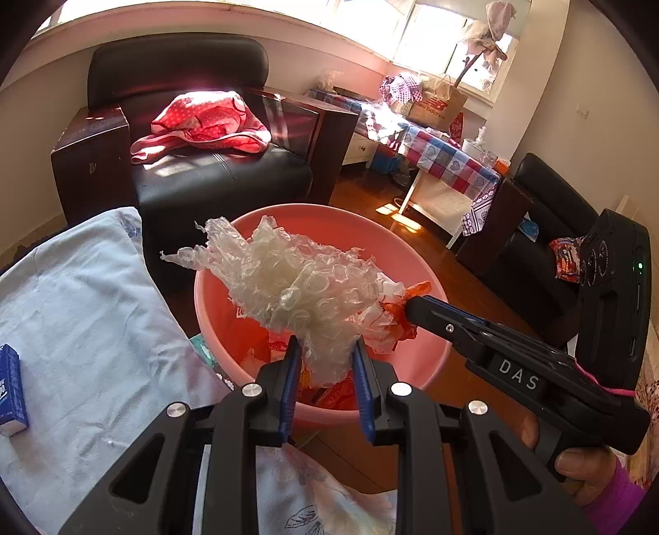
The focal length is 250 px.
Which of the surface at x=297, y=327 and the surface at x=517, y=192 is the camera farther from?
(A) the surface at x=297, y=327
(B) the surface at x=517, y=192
(B) the surface at x=517, y=192
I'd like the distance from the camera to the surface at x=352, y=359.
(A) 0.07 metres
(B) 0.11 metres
(B) 0.11 metres
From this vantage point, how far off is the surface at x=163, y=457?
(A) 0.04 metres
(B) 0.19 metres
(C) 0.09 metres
(A) 0.04 metres
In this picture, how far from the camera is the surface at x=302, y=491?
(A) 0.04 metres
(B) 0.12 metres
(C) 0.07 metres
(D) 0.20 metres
(B) 0.12 metres
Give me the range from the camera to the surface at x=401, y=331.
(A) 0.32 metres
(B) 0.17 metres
(B) 0.17 metres
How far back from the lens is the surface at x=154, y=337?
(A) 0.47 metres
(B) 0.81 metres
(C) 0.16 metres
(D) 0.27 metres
(C) 0.16 metres
